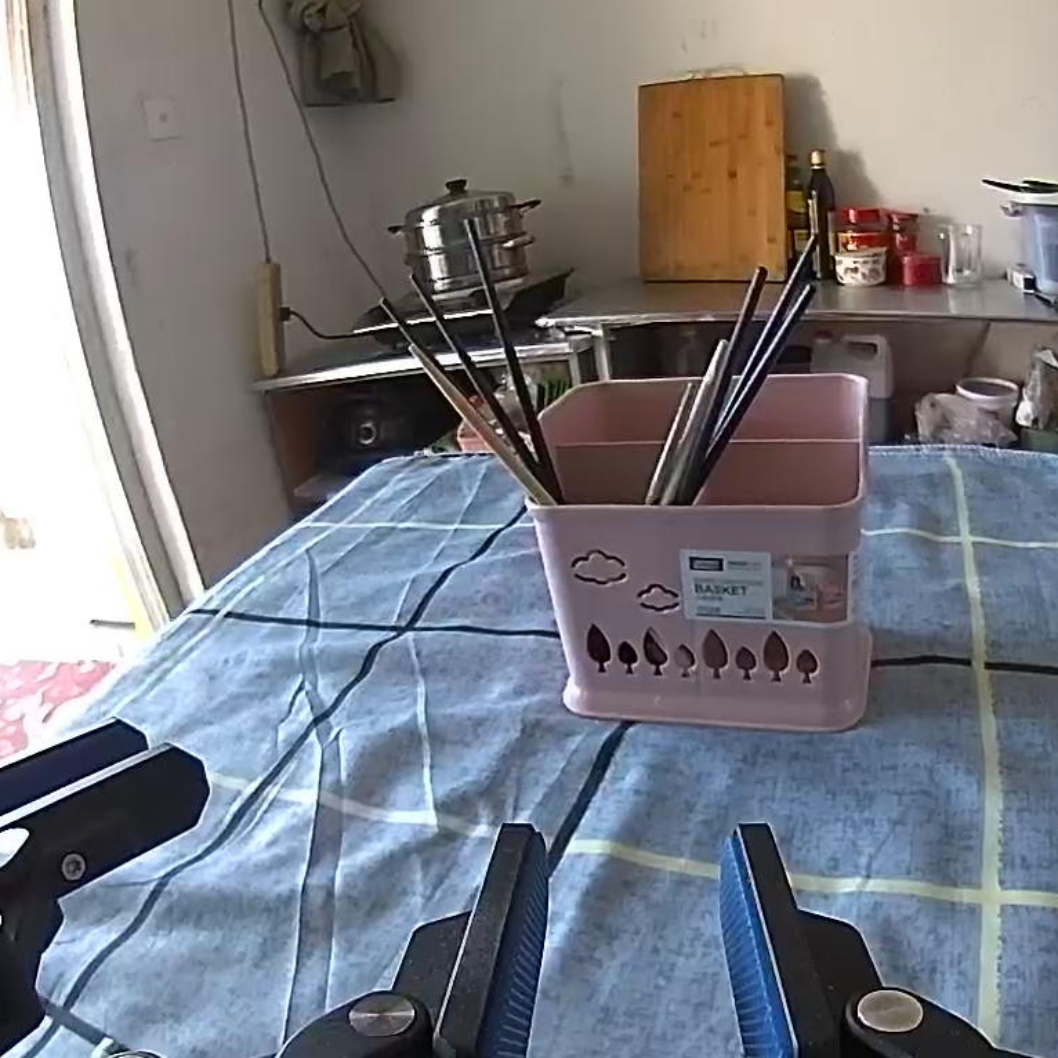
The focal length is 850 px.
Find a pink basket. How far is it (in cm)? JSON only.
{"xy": [720, 612], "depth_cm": 37.0}
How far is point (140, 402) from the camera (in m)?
1.342
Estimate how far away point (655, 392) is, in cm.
42.1
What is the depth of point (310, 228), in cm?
162.0
